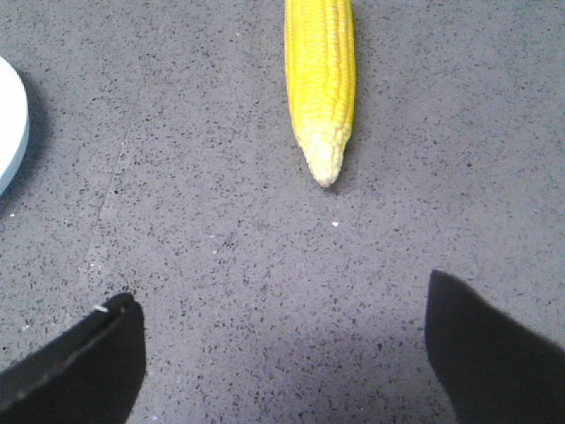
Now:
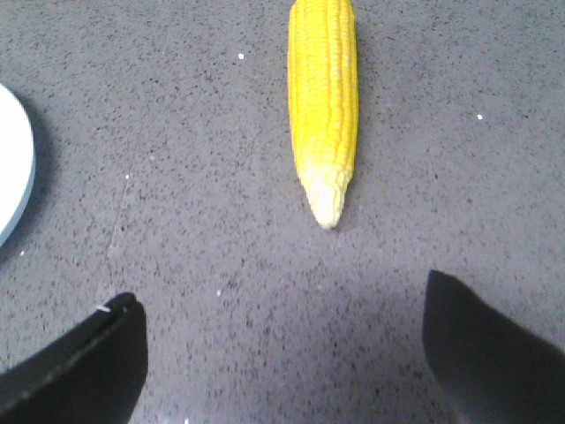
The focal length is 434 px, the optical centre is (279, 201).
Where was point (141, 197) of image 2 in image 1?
[136, 162]
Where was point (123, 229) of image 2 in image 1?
[116, 192]
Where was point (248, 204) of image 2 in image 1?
[245, 169]
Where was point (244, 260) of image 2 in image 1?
[240, 221]
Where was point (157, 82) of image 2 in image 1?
[154, 57]
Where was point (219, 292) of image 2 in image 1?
[215, 251]
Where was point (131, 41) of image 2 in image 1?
[128, 21]
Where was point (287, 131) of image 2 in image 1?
[284, 101]
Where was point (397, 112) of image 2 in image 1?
[394, 84]
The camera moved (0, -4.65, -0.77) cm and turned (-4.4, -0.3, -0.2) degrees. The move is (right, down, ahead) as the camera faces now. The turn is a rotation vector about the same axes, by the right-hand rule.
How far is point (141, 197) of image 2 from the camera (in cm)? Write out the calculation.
In image 1: (136, 162)
Lens distortion: small
With the camera's turn undone = (136, 162) rotated by (4.4, 0.3, 0.2) degrees = (137, 128)
Shift in y = 128 − 197 = -69 px
Pixels from centre = 128 − 201 = -73 px
Depth = (focal length × move down − pixels from centre × move ahead) / shift = (434 × (-4.65) − (-73) × (-0.77)) / (-69) = (-2018.1 − 56.21) / (-69) = -2074.31 / (-69) = 30.1 cm
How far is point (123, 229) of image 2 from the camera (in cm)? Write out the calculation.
In image 1: (116, 192)
Lens distortion: small
With the camera's turn undone = (116, 192) rotated by (4.4, 0.3, 0.2) degrees = (118, 158)
Shift in y = 158 − 229 = -71 px
Pixels from centre = 158 − 201 = -43 px
Depth = (focal length × move down − pixels from centre × move ahead) / shift = (434 × (-4.65) − (-43) × (-0.77)) / (-71) = (-2018.1 − 33.11) / (-71) = -2051.21 / (-71) = 28.9 cm
